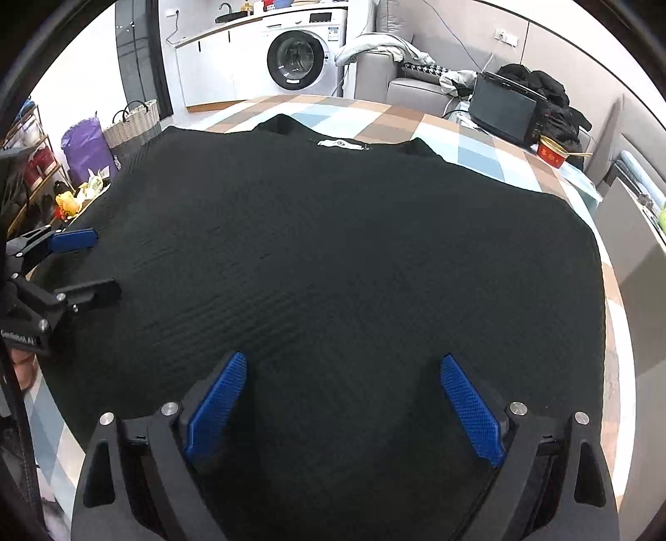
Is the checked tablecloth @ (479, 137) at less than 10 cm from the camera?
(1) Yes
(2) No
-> (2)
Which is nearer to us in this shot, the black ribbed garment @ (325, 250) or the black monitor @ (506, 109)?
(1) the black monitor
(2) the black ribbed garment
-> (2)
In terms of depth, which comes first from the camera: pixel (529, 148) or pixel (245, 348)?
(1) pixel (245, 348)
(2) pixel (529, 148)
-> (1)
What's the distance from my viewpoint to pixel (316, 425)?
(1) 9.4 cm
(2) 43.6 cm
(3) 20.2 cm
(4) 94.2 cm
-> (1)
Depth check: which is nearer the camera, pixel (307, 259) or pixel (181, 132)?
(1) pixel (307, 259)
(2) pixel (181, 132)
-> (1)
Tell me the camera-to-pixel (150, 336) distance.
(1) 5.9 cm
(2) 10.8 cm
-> (2)
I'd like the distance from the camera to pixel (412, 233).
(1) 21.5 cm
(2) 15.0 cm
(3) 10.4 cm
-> (2)
